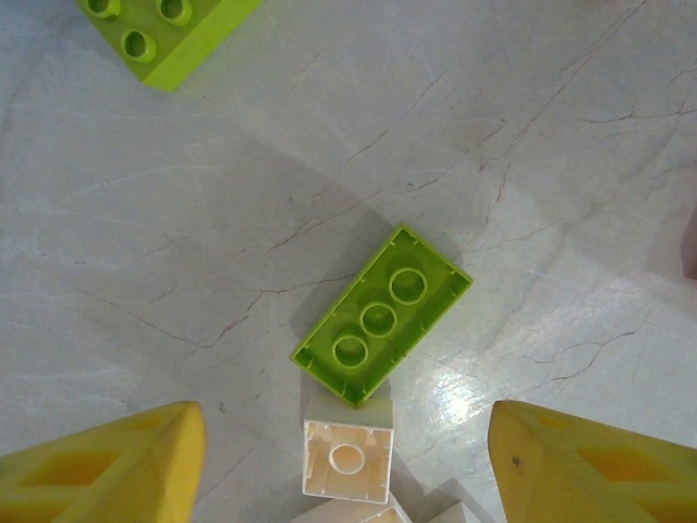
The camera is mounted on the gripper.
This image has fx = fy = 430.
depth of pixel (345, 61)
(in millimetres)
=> 144 millimetres
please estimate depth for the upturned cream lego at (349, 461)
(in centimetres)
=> 15.3 centimetres
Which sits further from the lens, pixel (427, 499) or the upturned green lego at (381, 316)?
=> pixel (427, 499)
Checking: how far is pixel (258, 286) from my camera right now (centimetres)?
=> 16.5 centimetres
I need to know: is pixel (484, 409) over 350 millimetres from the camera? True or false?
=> false
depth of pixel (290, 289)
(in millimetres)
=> 164 millimetres
